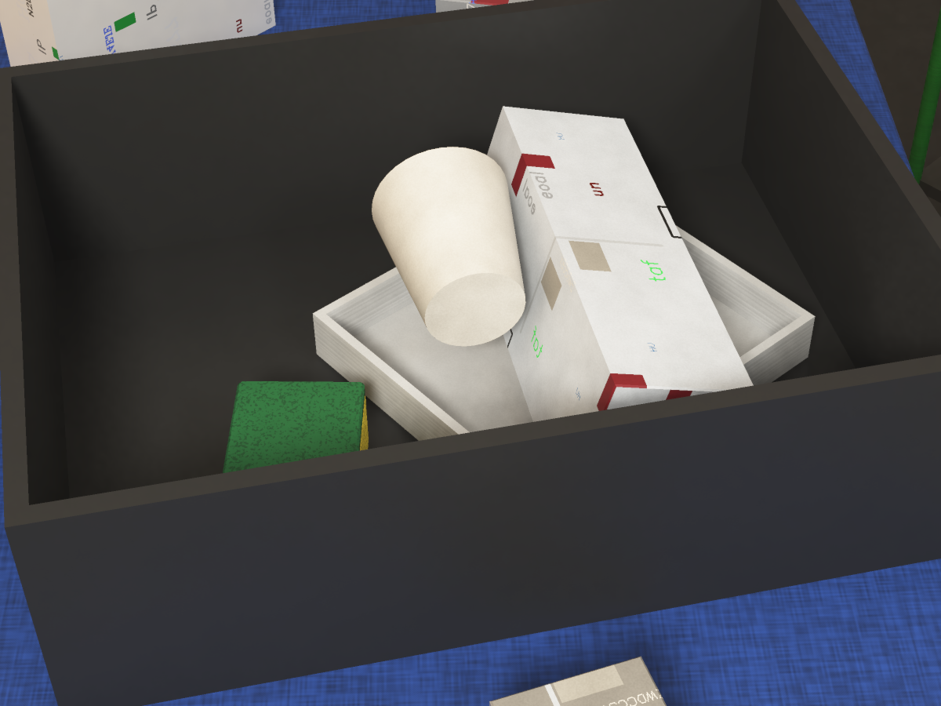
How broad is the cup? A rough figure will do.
~0.06 meters
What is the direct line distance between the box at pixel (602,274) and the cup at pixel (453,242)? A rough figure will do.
~0.07 meters
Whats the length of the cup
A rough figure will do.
~0.09 meters
